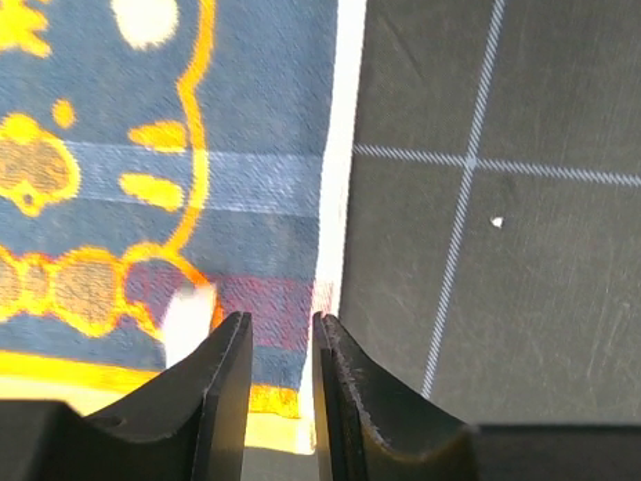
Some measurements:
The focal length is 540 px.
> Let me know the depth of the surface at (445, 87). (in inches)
7.4 inches from the camera.
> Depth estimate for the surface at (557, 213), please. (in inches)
Somewhere near 7.5 inches.
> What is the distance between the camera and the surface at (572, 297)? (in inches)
Around 7.8 inches.
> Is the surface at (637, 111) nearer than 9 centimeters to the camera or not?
No
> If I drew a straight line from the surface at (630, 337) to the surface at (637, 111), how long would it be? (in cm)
Looks like 7.9 centimeters.
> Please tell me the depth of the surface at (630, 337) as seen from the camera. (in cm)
19.8 centimeters from the camera.
